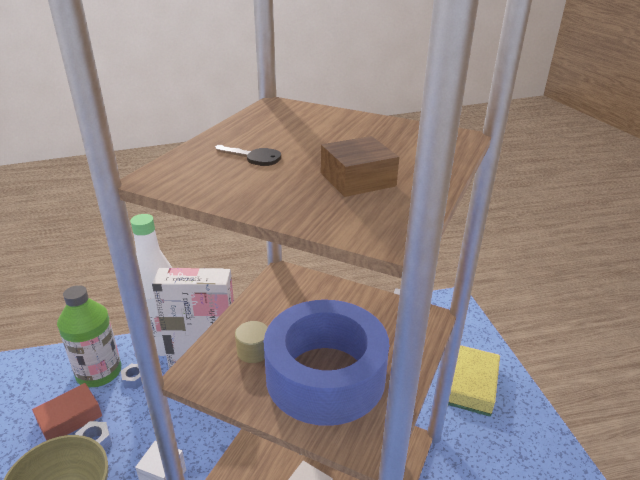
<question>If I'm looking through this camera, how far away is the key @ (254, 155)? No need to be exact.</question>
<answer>Approximately 0.43 m.</answer>
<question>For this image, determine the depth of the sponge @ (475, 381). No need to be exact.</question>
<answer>Approximately 0.76 m.</answer>
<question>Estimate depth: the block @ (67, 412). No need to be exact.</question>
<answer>Approximately 0.72 m.</answer>
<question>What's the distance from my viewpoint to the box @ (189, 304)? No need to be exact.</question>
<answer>Approximately 0.74 m.</answer>
